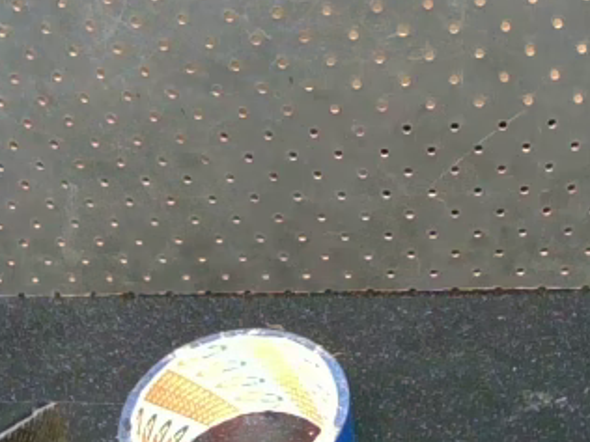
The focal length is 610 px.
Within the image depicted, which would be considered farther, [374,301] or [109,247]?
[109,247]

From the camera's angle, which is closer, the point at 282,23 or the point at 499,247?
the point at 282,23

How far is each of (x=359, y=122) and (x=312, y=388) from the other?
0.14 meters

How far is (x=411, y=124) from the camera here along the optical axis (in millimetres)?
324

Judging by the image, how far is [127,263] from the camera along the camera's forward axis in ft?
1.31

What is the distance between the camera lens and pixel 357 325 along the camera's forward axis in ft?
1.15

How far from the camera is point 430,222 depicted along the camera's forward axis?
0.35 m

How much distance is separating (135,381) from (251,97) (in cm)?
16.5

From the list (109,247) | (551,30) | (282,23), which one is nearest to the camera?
(551,30)

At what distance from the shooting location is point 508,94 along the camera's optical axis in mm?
308

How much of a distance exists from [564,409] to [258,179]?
0.663ft

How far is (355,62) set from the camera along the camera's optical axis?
0.32m

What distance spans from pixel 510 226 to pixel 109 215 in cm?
24.0

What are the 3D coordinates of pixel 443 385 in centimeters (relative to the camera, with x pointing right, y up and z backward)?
(7.5, -8.3, -30.2)

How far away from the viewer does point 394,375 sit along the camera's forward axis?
31.2 cm

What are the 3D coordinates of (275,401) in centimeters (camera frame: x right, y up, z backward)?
(-0.9, -8.8, -30.0)

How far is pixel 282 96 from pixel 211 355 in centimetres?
14.2

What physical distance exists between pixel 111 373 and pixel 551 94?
28.0 centimetres

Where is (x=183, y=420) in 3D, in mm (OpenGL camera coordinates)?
(-49, -90, -280)

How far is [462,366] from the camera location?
0.31 m

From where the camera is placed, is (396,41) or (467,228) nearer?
(396,41)

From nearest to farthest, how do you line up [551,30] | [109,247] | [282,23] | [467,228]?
[551,30] < [282,23] < [467,228] < [109,247]

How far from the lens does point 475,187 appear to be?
33.3 centimetres
